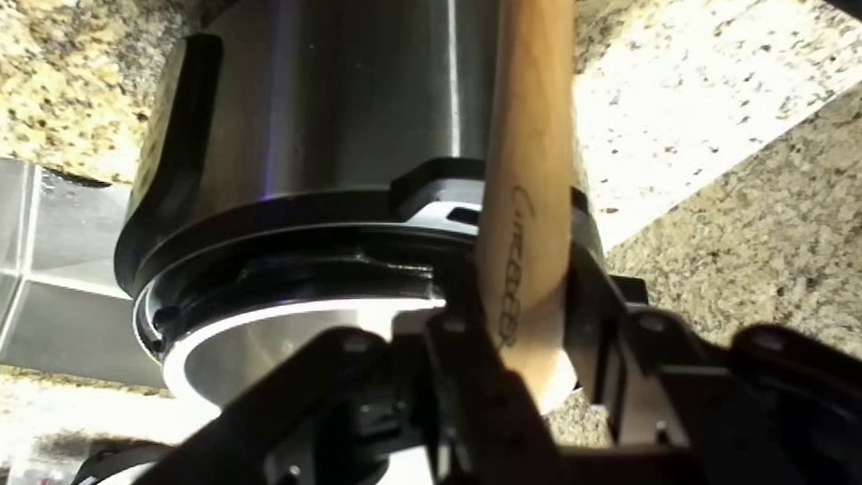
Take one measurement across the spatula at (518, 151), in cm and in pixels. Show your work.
Actual size ~ 2.0 cm
Edge pixels: (488, 150), (574, 153)
Size in the image = sqrt((574 - 488)**2 + (153 - 150)**2) = 86 px
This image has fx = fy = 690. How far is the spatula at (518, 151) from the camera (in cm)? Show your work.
Distance from the camera = focal length * actual size / size in the image = 690 * 2.0 / 86 = 16.0 cm
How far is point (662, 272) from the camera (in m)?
0.57
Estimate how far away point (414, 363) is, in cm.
12.4
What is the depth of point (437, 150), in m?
0.28
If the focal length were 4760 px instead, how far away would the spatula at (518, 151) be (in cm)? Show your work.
Distance from the camera = focal length * actual size / size in the image = 4760 * 2.0 / 86 = 110.7 cm
